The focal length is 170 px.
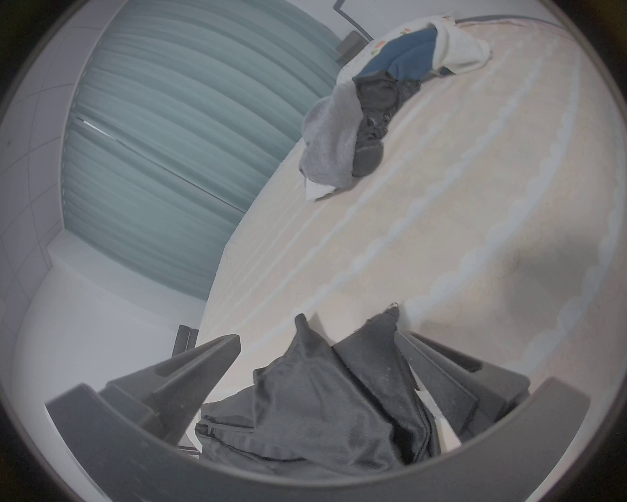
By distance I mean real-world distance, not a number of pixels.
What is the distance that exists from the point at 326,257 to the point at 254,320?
21.5 centimetres

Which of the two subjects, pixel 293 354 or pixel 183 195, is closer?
pixel 293 354

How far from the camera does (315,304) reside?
0.690 ft

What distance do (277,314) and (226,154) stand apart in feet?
4.909

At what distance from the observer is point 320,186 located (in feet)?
0.921

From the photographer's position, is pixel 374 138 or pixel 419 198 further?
pixel 374 138

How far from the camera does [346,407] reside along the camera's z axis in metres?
0.113

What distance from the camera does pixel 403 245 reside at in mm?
151

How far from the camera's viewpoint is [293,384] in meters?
0.166

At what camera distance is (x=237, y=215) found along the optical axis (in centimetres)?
159.8

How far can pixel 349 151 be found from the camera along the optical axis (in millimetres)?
220

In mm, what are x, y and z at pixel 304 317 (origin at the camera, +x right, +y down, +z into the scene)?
(-10, 80, 197)

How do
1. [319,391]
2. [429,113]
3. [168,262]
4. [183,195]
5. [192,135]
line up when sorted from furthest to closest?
[168,262] > [183,195] > [192,135] > [429,113] > [319,391]

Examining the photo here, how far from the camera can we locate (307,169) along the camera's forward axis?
25.8 cm

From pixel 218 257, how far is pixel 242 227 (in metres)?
1.080

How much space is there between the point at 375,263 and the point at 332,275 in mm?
59

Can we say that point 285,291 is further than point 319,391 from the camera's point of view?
Yes

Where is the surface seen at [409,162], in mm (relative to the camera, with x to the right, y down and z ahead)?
(123, -113, 184)

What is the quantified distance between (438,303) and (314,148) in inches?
9.61

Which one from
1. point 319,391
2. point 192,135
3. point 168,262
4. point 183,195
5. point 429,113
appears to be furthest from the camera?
point 168,262

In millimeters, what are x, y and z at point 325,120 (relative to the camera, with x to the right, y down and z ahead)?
(18, -192, 211)

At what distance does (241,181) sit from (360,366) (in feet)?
5.312

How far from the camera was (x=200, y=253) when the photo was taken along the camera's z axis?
1837mm
